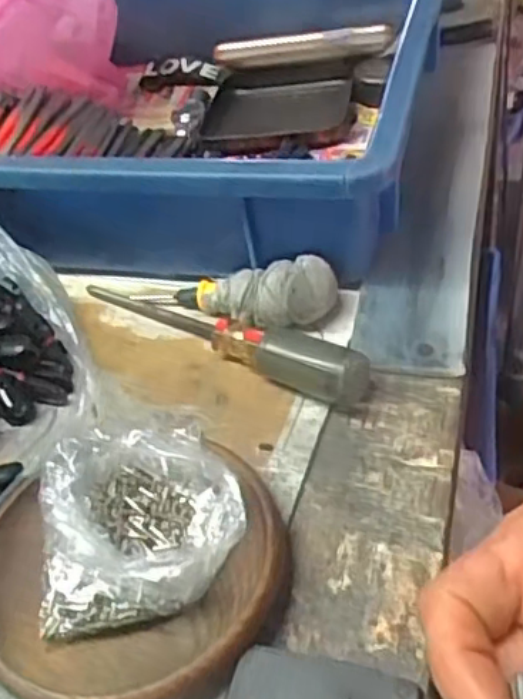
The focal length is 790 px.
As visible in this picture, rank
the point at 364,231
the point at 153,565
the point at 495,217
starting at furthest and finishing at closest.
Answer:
the point at 495,217, the point at 364,231, the point at 153,565

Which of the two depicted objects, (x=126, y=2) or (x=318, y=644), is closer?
(x=318, y=644)

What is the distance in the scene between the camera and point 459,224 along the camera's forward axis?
0.413m

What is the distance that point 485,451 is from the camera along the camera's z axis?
3.365 ft

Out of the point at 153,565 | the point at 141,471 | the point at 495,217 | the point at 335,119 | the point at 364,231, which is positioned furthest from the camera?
the point at 495,217

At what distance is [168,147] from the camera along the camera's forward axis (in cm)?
50.4

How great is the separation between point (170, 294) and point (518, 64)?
61.73 inches

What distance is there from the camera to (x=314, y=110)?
56.5cm

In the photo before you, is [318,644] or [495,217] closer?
[318,644]

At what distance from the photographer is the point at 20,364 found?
377mm

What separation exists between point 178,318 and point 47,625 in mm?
173

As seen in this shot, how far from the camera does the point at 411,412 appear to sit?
13.62 inches

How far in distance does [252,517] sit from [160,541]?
3.6 centimetres

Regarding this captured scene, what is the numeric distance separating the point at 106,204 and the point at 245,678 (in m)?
0.241

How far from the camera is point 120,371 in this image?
1.267 feet

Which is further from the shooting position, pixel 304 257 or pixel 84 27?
pixel 84 27

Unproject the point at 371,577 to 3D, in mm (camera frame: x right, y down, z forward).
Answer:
(39, 82, 290)

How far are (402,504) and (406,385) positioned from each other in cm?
6.3

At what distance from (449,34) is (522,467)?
64.1cm

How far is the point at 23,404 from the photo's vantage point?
0.363 meters

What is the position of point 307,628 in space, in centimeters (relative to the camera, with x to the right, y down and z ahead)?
(1.5, 9.7, 27.8)

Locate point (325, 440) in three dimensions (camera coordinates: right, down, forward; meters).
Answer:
(0.027, 0.038, 0.338)

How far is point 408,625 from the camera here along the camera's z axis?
0.274 m
